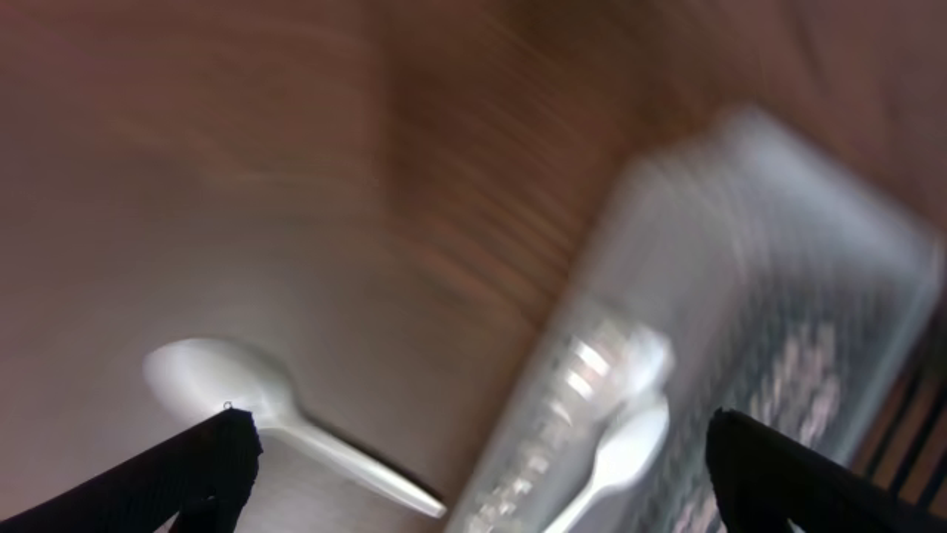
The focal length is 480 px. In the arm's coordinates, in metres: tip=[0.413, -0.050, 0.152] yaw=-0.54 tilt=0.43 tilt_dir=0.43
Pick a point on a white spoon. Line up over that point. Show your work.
White spoon: pixel (204, 375)
Where the gripper would land: (397, 298)
Offset right in the image ≈ -0.094 m
Offset up in the image ≈ -0.035 m
Image right, in the arm's axes = (cos(yaw), sin(yaw)) = (cos(-0.54), sin(-0.54)) = (0.858, -0.514)
Image up, in the arm's axes = (-sin(yaw), cos(yaw)) = (0.514, 0.858)
Move = offset right × image right + offset up × image up = -0.094 × (0.858, -0.514) + (-0.035) × (0.514, 0.858) = (-0.099, 0.018) m
New position = tip + move = (0.413, -0.050) + (-0.099, 0.018) = (0.314, -0.032) m
Length of the move = √((-0.099)² + 0.018²) = 0.101 m
Already lined up (within 0.02 m)? 0.101 ≥ 0.02, so no
